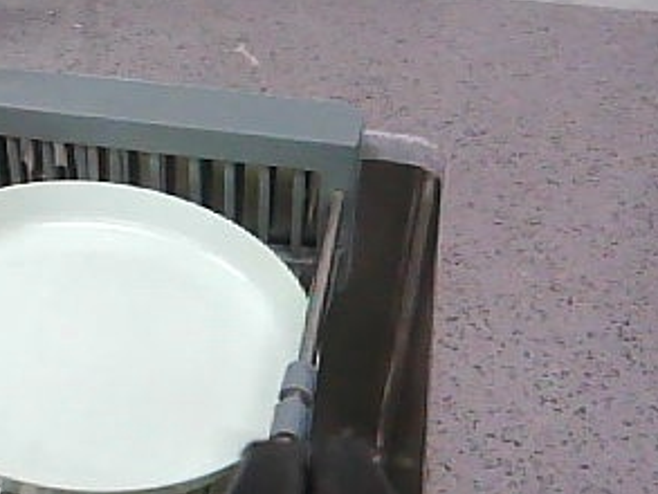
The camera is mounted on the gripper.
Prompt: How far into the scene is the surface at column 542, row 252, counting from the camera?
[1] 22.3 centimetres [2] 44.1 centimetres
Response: [2] 44.1 centimetres

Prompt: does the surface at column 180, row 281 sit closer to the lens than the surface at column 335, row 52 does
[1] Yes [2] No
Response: [1] Yes

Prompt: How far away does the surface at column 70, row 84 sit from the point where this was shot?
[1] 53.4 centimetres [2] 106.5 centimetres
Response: [1] 53.4 centimetres

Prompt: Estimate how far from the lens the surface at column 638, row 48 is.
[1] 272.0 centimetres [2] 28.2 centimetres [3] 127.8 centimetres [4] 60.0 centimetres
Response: [4] 60.0 centimetres

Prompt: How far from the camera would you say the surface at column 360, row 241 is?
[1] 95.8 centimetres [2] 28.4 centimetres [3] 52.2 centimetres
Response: [3] 52.2 centimetres

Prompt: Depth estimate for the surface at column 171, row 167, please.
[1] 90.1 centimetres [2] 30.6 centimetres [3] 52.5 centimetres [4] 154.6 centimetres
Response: [3] 52.5 centimetres

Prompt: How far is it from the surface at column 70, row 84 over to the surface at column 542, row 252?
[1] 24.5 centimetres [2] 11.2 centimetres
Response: [1] 24.5 centimetres

